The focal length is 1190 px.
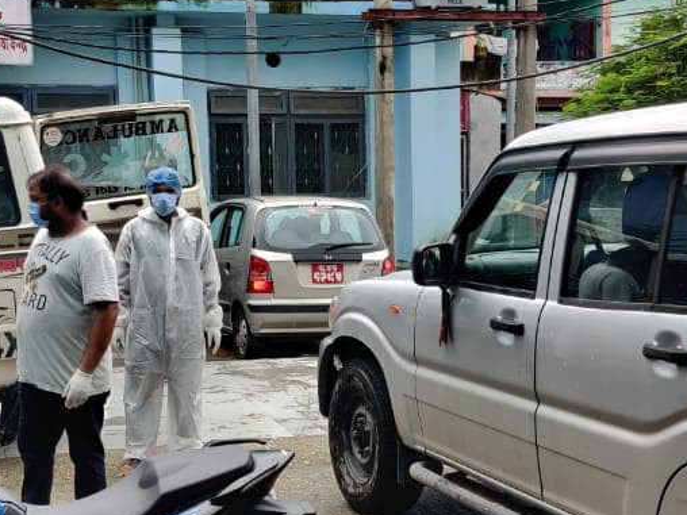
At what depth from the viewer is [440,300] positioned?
5112 millimetres

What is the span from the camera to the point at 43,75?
16.5 metres

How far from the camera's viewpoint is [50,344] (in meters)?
4.93

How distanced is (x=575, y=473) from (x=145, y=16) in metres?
13.5

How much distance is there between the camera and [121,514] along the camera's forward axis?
318cm

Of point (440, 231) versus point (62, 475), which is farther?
point (440, 231)

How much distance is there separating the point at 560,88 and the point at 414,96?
8.90 m

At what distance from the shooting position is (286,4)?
16.8 metres

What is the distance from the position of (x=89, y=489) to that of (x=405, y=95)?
13.5 metres

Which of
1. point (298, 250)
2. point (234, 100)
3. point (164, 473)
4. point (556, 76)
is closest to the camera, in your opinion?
point (164, 473)

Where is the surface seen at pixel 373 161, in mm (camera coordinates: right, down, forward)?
(442, -1419, 17825)

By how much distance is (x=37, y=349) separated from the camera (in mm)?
4940

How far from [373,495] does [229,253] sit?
6194mm

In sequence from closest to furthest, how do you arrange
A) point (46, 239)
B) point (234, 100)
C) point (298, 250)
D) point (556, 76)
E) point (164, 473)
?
point (164, 473) < point (46, 239) < point (298, 250) < point (234, 100) < point (556, 76)

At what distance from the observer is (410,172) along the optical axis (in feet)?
59.3

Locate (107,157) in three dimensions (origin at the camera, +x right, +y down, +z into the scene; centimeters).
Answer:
(-247, -104, 1240)

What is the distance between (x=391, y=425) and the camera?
552cm

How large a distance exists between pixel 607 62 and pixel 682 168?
55.8 ft

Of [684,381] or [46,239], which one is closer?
[684,381]

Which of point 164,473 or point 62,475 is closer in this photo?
point 164,473

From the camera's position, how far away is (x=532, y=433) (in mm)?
4303

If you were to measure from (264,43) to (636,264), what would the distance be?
548 inches

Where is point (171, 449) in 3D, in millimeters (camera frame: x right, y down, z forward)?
(-956, 1064, 6534)
